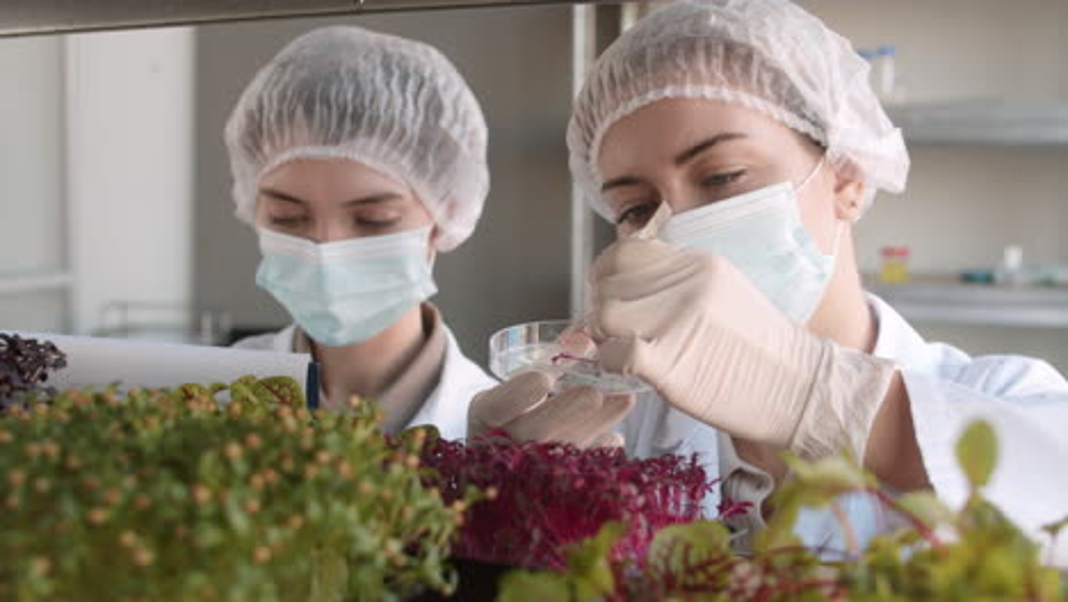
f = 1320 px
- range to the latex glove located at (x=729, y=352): 68.0 cm.
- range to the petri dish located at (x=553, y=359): 73.4 cm.
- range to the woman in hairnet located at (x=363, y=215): 100.3 cm.
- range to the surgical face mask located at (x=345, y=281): 98.6 cm.
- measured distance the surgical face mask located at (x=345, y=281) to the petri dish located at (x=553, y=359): 29.8 cm.
